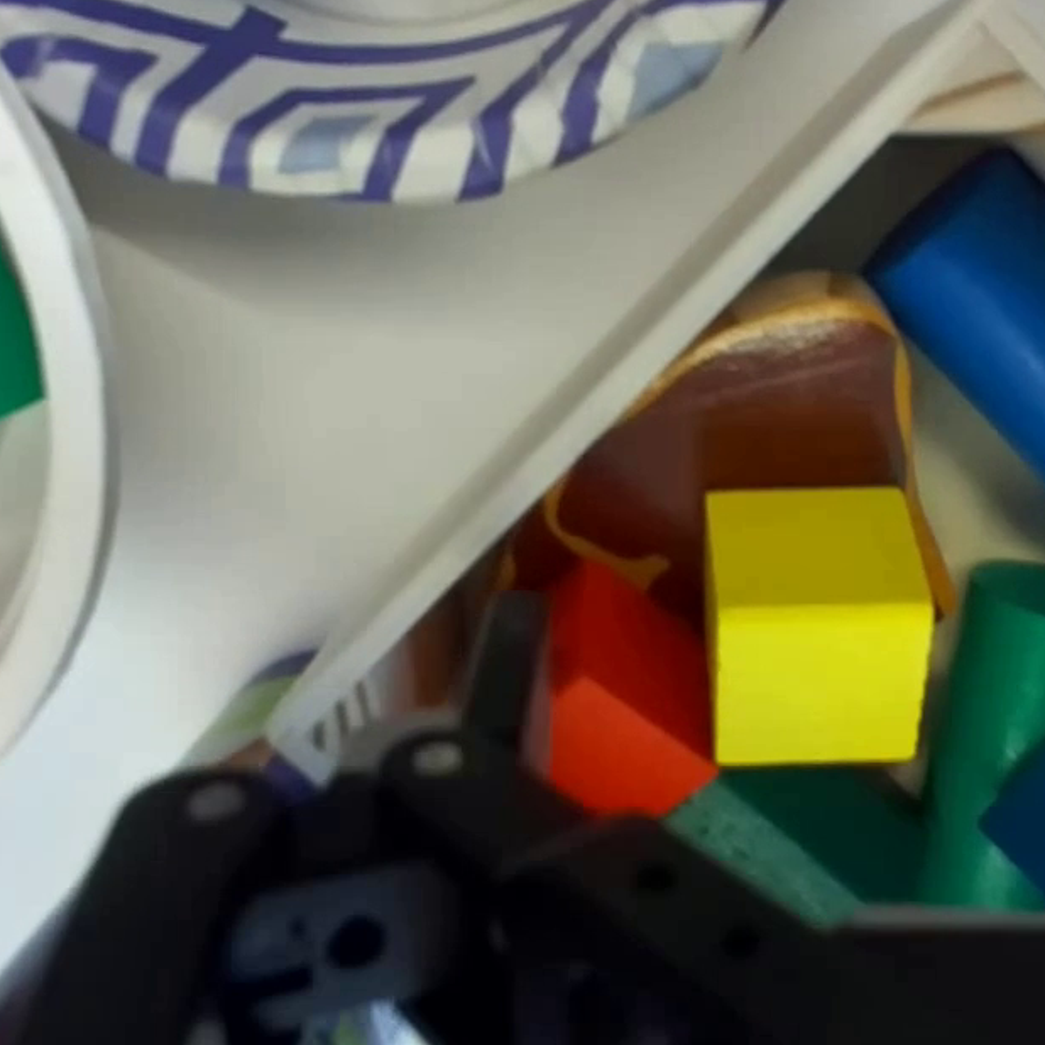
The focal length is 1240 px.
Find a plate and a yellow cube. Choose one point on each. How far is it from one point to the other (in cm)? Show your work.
Plate: pixel (315, 125), depth ≈ 17.2 cm
Yellow cube: pixel (822, 633), depth ≈ 17.0 cm
Difference across the image ≈ 9.9 cm
Depth difference = 17.2 − 17.0 = 0.2 cm
Straight-line distance = √(difference across the image² + depth difference²) = √(9.9² + 0.2²) = 9.9 cm
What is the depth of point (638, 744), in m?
0.18
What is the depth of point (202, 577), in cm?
23.1
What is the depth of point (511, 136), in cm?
16.8
